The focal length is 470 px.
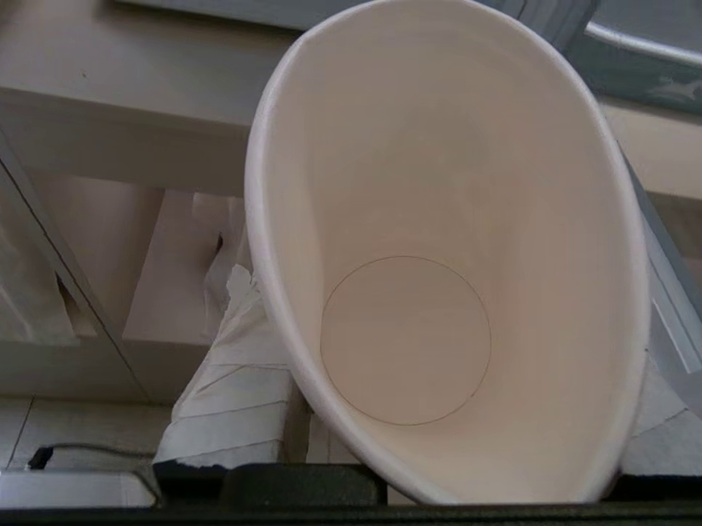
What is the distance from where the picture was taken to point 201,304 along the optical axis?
83.2 centimetres

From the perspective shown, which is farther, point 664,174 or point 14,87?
point 664,174

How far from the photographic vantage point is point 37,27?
0.391 metres

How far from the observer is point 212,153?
40.9 centimetres

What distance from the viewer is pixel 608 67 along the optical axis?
18.54 inches

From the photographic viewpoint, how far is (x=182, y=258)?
0.867 metres

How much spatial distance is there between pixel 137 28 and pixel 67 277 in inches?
13.75

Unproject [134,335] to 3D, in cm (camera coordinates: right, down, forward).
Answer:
(-35.0, 11.8, 78.6)

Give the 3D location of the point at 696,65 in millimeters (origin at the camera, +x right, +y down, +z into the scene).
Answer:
(352, -201, 463)

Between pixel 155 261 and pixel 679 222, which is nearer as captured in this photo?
pixel 679 222

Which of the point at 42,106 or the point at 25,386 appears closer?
the point at 42,106

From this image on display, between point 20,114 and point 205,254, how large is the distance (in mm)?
497

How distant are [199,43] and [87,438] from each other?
96.3 cm

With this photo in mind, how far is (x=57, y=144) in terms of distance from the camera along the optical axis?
0.413 meters

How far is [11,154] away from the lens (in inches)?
17.02

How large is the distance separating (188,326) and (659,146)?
2.347 feet

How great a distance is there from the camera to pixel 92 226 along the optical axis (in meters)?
0.619
